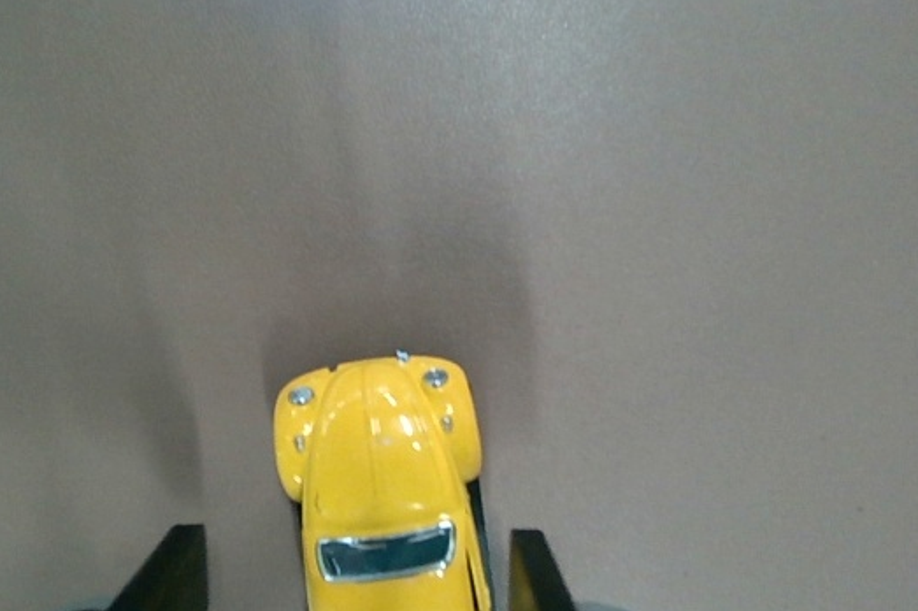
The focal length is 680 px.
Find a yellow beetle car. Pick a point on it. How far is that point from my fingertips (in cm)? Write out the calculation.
Where the fingertips would meet: at (363, 555), depth ≈ 16.4 cm
Yellow beetle car: at (378, 445), depth ≈ 14.4 cm
Ahead = object depth - fingertip depth = 14.4 - 16.4 = -2.0 cm
Right of the fingertips ≈ 0.4 cm
Down from the fingertips ≈ -3.1 cm
Distance = √(ahead² + right² + down²) = √((-2.0)² + 0.4² + (-3.1)²) = 3.7 cm
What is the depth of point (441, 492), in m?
0.144
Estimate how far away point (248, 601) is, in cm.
17.6
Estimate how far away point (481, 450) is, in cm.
17.4
